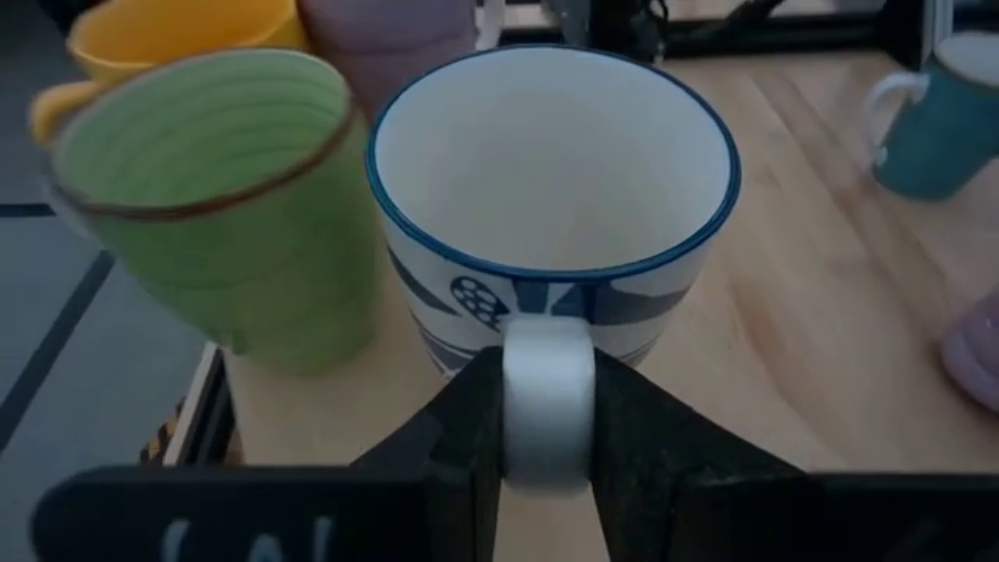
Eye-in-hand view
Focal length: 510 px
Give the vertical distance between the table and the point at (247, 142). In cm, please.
approx. 22.2 cm

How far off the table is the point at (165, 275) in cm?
approx. 22.6 cm

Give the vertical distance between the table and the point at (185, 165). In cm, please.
approx. 22.3 cm

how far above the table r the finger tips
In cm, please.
approx. 23.4 cm

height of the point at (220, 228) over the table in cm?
approx. 24.0 cm

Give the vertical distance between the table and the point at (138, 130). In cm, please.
approx. 23.9 cm

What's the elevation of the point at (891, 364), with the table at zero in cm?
approx. 0.0 cm

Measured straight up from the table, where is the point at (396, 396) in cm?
approx. 14.8 cm

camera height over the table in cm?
approx. 33.2 cm

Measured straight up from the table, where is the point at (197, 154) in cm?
approx. 22.4 cm

